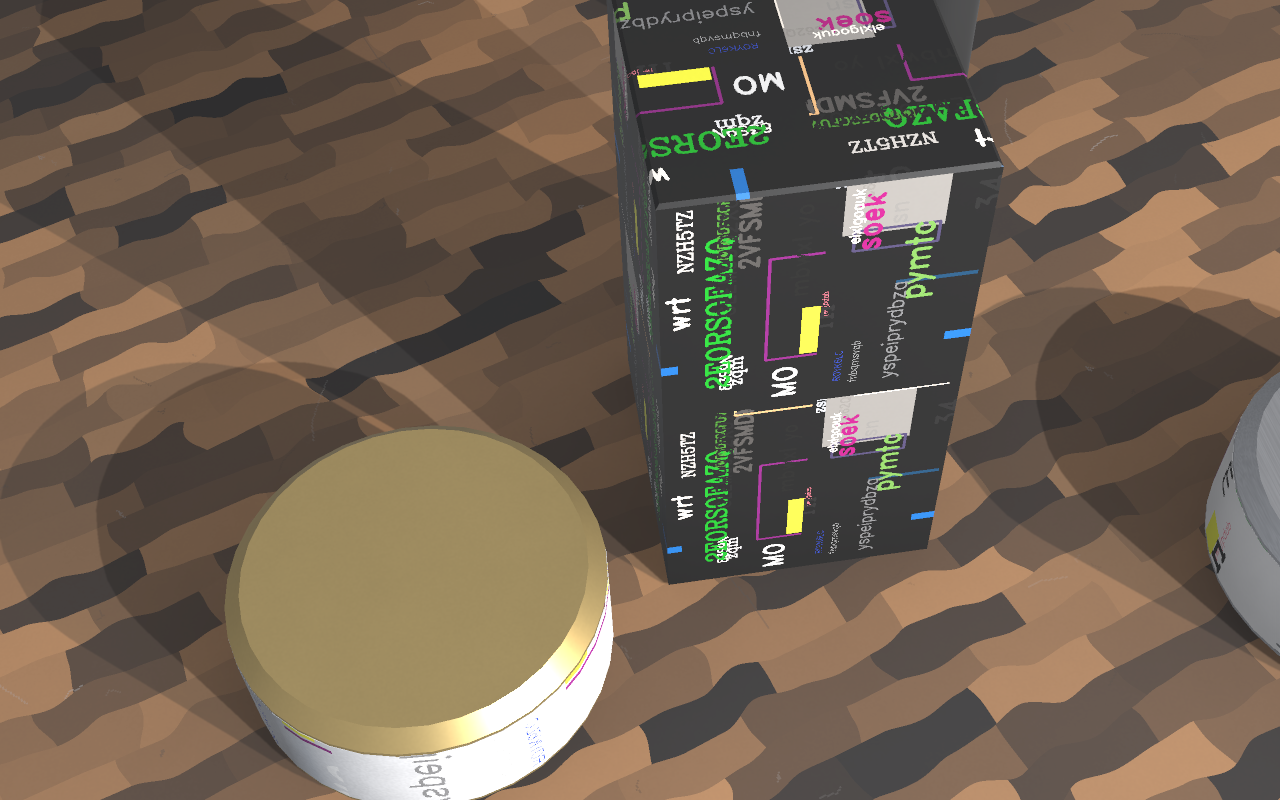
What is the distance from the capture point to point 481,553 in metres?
0.353

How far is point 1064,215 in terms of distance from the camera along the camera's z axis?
460 mm

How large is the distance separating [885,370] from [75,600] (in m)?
0.205

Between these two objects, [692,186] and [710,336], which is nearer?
[692,186]

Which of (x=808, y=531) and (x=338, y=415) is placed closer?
(x=808, y=531)

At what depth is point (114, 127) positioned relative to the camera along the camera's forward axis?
0.496m

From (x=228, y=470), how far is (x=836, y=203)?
195 mm

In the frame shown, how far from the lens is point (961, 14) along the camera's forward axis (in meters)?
0.459

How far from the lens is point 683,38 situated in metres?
0.314

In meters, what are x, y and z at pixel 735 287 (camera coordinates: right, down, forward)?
(0.018, -0.022, 0.305)

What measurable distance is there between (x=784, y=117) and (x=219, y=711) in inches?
7.51

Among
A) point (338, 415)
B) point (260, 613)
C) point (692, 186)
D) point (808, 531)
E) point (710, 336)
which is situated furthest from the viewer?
point (338, 415)

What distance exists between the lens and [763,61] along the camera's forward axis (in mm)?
309

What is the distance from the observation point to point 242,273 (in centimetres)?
45.6

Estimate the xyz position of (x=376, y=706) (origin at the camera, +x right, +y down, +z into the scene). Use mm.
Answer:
(-55, 64, 331)

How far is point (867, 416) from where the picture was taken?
344 millimetres

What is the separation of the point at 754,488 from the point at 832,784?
0.068 metres
